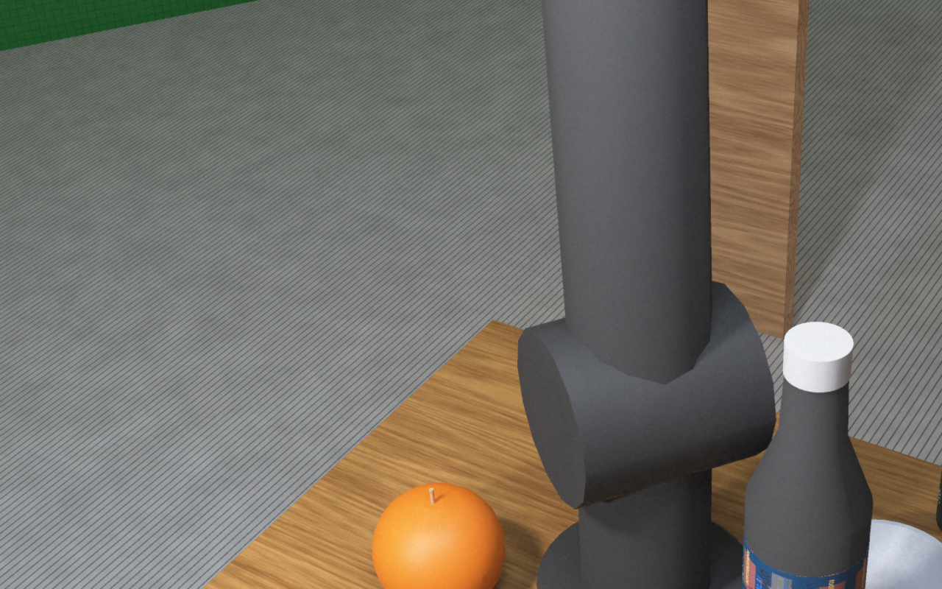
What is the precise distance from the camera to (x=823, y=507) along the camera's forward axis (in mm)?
677

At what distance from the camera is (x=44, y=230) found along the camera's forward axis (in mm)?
2581

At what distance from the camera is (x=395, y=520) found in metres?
0.82

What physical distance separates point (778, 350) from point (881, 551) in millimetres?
1290

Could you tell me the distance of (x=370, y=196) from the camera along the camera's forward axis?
2.59 meters

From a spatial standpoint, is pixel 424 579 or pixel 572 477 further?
pixel 424 579

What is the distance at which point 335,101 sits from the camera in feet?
9.55

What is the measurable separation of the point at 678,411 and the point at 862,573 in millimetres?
121

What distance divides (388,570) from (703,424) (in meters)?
0.21

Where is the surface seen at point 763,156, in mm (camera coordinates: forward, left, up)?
(1997, -398, 188)

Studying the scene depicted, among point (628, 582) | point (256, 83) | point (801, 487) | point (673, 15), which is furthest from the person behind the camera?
point (256, 83)

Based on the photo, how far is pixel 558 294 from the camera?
7.503 feet

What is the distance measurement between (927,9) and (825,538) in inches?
101.59

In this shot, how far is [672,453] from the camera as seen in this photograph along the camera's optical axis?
70.7cm

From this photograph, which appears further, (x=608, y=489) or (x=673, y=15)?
(x=608, y=489)

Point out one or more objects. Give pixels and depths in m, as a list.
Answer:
- bottle (809, 476): 0.674 m

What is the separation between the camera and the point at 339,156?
272.0 cm

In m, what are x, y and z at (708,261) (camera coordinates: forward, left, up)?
(0.685, -0.111, 0.015)
